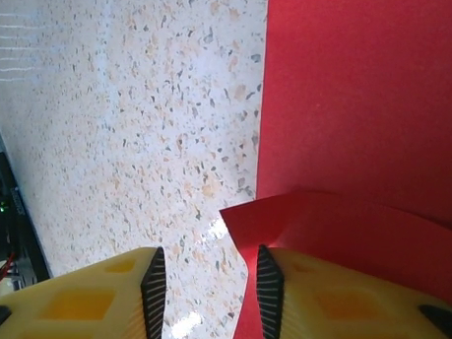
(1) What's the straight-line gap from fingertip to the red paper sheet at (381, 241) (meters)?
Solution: Roughly 0.039 meters.
